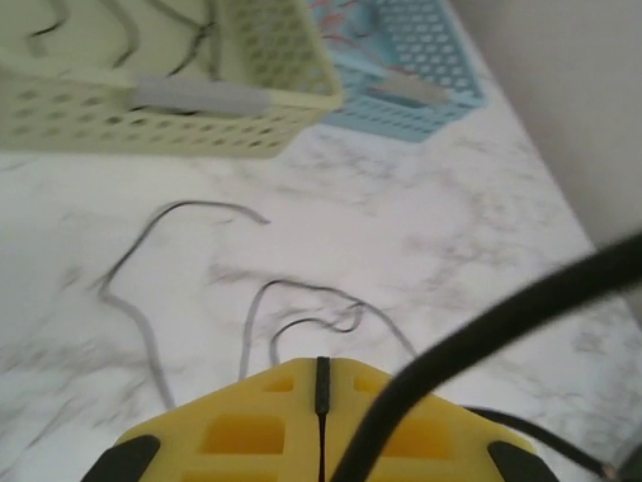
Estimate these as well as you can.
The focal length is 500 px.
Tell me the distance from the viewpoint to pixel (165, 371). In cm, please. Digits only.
27.0
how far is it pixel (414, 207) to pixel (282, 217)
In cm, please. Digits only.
15.6
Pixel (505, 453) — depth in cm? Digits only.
6.2
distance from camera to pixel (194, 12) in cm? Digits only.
40.8
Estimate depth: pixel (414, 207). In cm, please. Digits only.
47.1
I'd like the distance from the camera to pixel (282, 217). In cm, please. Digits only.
36.9
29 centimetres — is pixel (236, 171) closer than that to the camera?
no
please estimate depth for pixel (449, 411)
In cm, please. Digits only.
7.2
